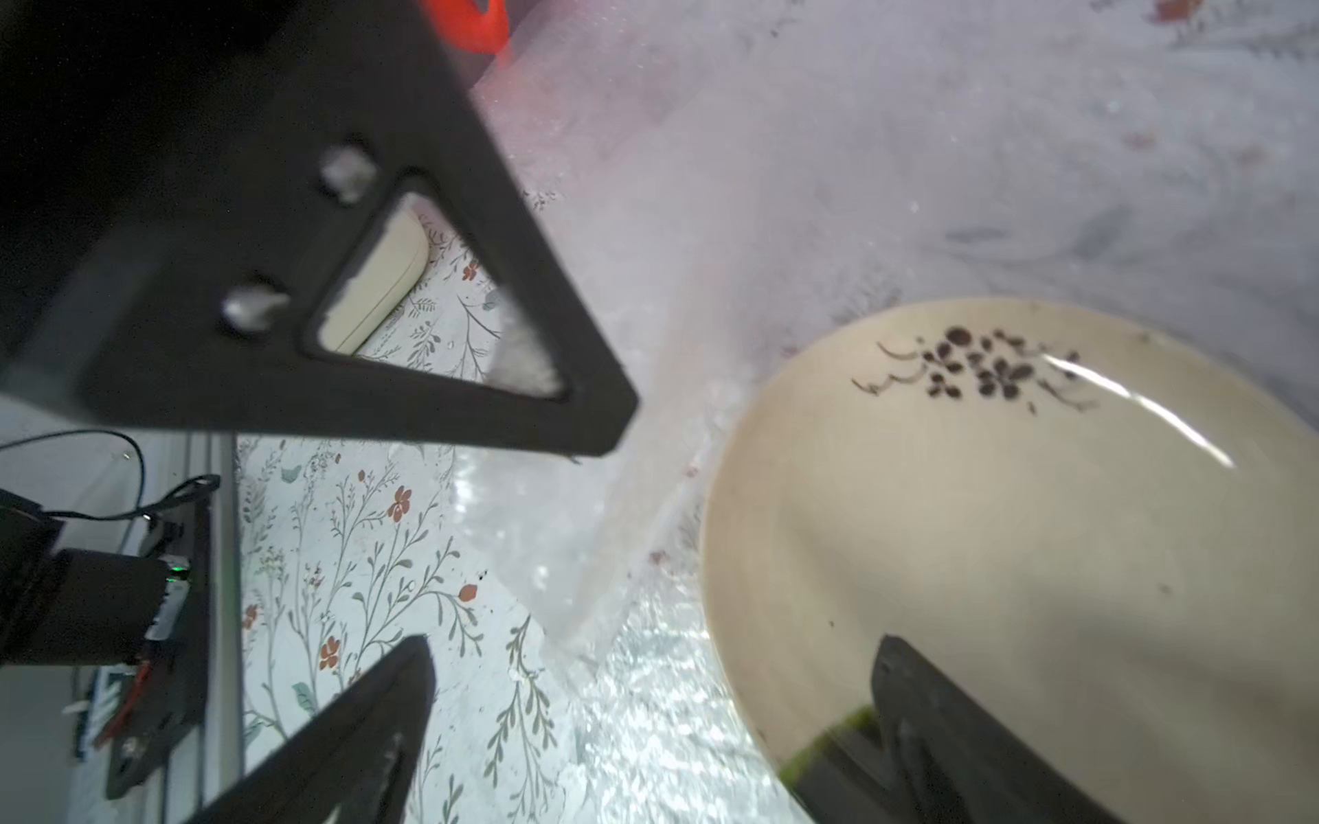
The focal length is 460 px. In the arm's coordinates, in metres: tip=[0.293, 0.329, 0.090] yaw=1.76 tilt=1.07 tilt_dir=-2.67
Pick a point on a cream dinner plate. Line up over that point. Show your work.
Cream dinner plate: pixel (1005, 482)
Where the gripper would land: (753, 679)
Offset right in the picture ≈ 0.085 m
Offset up in the picture ≈ 0.050 m
Picture right, in the arm's axes = (cos(yaw), sin(yaw)) = (cos(1.76), sin(1.76)) = (-0.188, 0.982)
Picture up, in the arm's axes = (-sin(yaw), cos(yaw)) = (-0.982, -0.188)
Move = offset right × picture right + offset up × picture up = 0.085 × (-0.188, 0.982) + 0.050 × (-0.982, -0.188) = (-0.065, 0.074) m
Goal = tip + move = (0.293, 0.329) + (-0.065, 0.074) = (0.228, 0.403) m
Distance to move = √((-0.065)² + 0.074²) = 0.098 m
Lined up before the move (within 0.02 m)? 0.098 ≥ 0.02, so no
